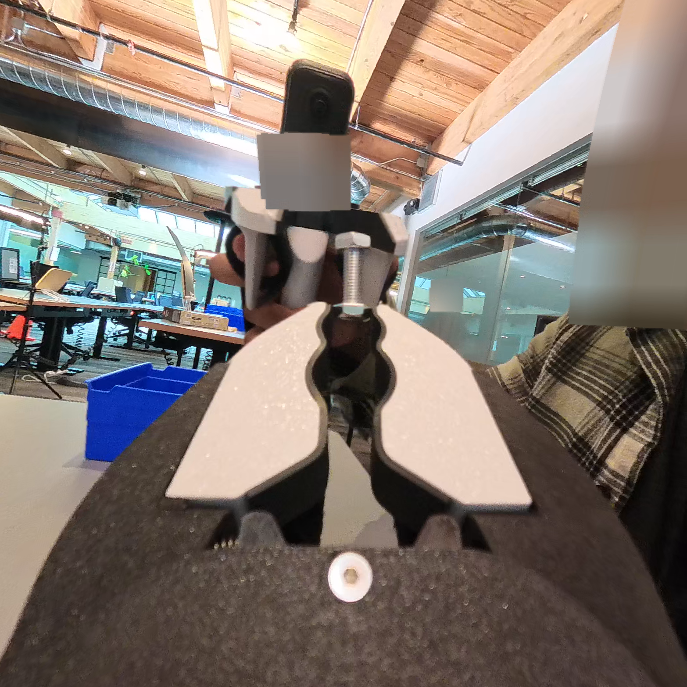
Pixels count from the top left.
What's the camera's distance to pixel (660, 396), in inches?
8.9 inches
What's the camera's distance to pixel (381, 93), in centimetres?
341.3 centimetres
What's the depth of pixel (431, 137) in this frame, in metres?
3.931 metres
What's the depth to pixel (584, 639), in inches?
1.7 inches
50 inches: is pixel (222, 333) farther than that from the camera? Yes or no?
yes
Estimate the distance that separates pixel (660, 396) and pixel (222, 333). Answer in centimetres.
179.4 centimetres
